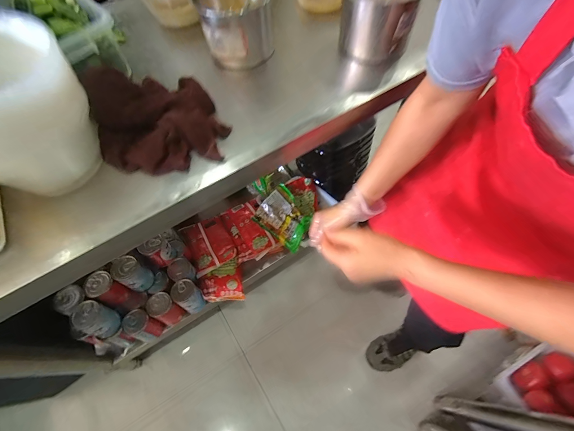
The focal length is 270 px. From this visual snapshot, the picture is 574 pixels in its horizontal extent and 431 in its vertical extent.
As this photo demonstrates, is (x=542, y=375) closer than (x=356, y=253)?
No

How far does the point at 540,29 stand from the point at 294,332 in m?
1.01

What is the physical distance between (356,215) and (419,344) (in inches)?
24.23

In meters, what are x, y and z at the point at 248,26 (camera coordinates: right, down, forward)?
(-0.062, -0.301, 0.441)

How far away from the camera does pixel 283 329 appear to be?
1.03 meters

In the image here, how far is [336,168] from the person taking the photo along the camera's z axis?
0.91 meters

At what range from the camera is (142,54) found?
0.53m

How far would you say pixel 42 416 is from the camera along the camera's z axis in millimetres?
877

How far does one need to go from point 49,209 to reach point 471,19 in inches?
20.52

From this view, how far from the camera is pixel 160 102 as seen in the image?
0.39 meters

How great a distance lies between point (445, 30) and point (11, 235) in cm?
55.5

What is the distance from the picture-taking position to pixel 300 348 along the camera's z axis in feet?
3.27

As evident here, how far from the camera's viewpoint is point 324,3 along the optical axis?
554mm

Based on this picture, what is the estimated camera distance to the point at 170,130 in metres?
0.38

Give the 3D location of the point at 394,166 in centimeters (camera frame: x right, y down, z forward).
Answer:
(18.0, -8.1, 46.2)

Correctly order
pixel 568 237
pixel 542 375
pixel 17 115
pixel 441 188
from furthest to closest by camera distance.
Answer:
pixel 542 375 > pixel 441 188 > pixel 568 237 > pixel 17 115

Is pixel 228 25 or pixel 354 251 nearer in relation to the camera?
pixel 354 251

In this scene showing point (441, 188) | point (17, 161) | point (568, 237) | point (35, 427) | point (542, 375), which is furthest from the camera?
point (35, 427)

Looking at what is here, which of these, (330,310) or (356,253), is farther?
(330,310)

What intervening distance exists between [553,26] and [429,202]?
0.36 m

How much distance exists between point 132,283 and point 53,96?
2.001 ft

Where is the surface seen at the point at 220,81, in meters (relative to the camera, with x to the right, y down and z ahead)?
(-0.123, -0.248, 0.510)

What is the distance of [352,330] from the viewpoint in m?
1.00
